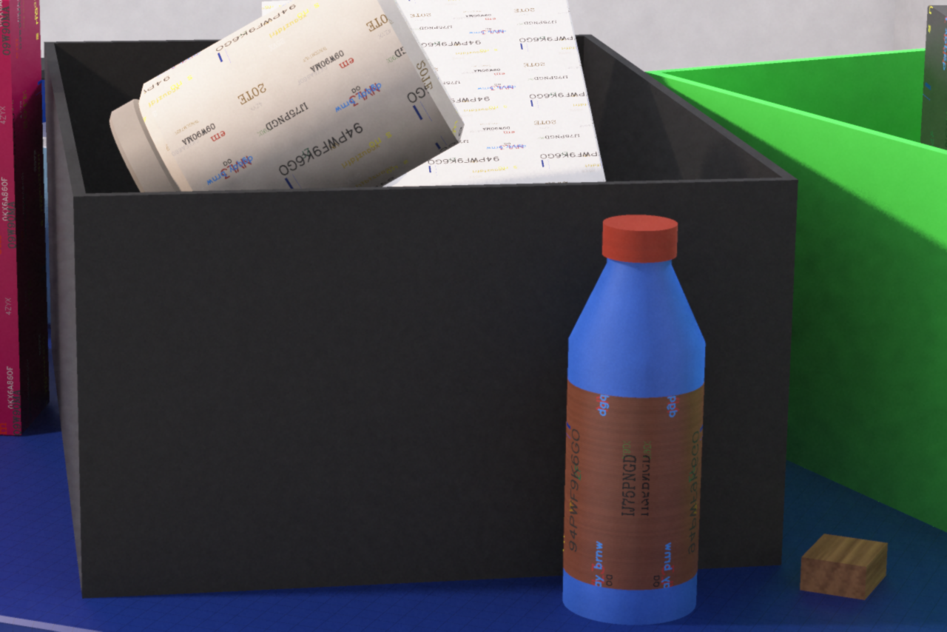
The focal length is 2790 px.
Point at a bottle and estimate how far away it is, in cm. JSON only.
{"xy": [634, 435], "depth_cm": 111.6}
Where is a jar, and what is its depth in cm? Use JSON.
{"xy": [293, 105], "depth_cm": 116.3}
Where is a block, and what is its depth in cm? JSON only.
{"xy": [843, 566], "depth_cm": 116.8}
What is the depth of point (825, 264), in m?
1.31
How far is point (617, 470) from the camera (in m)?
1.12
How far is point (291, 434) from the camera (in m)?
1.16
